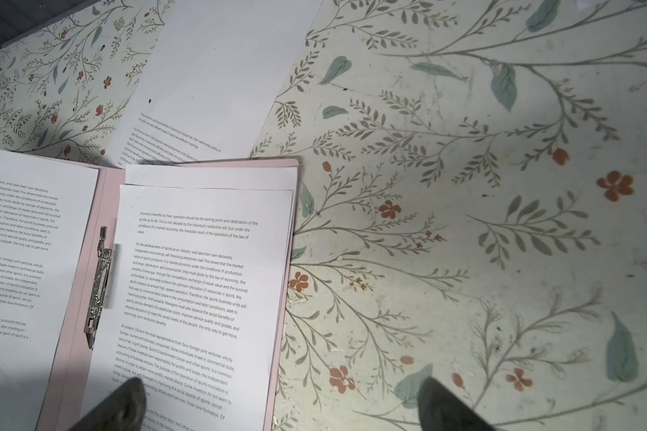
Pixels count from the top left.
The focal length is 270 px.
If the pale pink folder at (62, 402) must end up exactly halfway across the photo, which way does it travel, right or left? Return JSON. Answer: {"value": "right"}
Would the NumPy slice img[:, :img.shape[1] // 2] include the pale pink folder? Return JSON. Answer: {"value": "yes"}
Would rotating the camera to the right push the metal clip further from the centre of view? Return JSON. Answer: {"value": "yes"}
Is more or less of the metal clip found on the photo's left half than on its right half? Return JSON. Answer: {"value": "more"}
